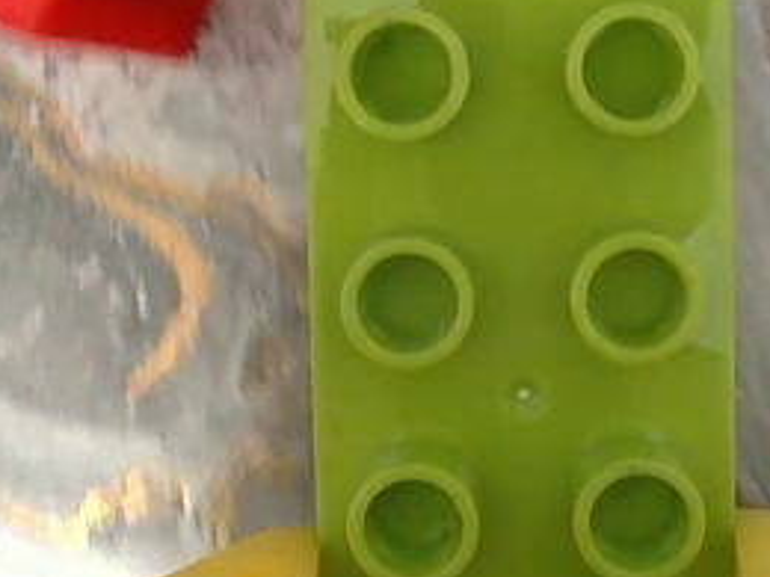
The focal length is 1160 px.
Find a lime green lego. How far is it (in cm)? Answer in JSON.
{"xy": [519, 131], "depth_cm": 8.5}
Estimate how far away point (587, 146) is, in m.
0.085
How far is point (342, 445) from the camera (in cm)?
8.6
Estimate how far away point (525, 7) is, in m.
0.085
